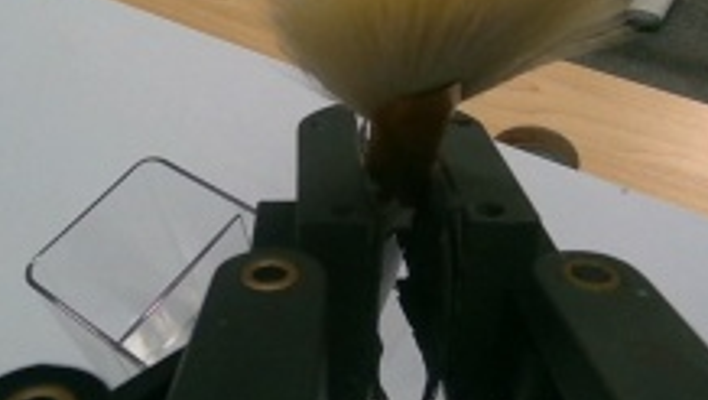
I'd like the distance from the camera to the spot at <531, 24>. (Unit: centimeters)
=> 7.9
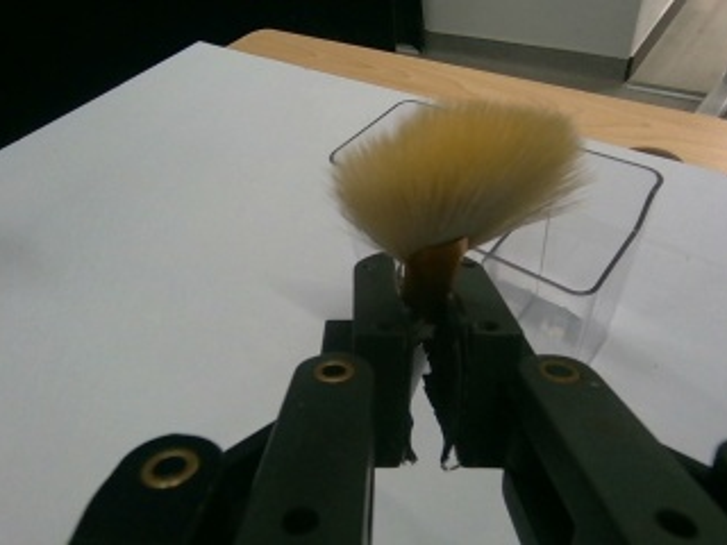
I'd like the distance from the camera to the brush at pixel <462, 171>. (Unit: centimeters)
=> 7.7
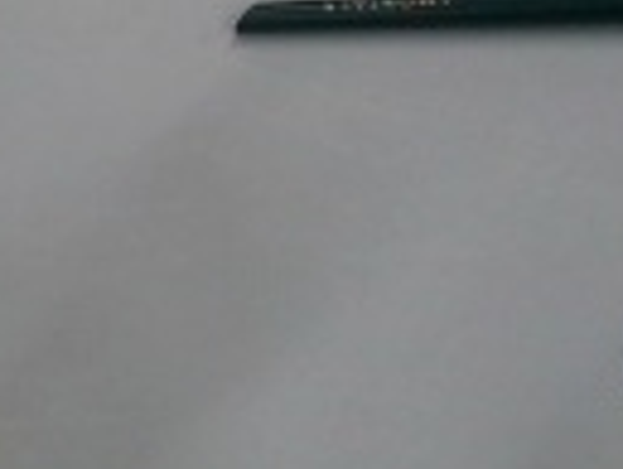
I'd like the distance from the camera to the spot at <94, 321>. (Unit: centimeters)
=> 16.4
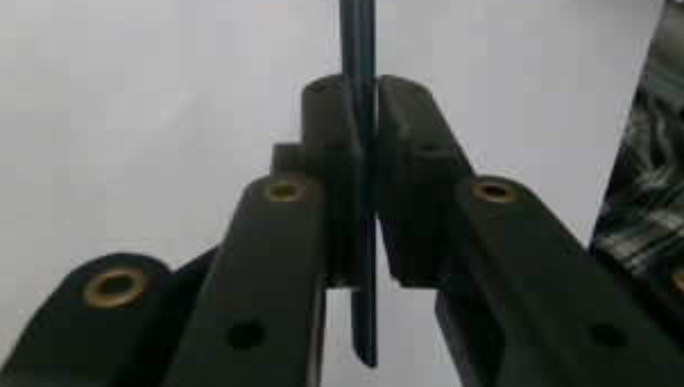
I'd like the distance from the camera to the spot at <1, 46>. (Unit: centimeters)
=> 19.7
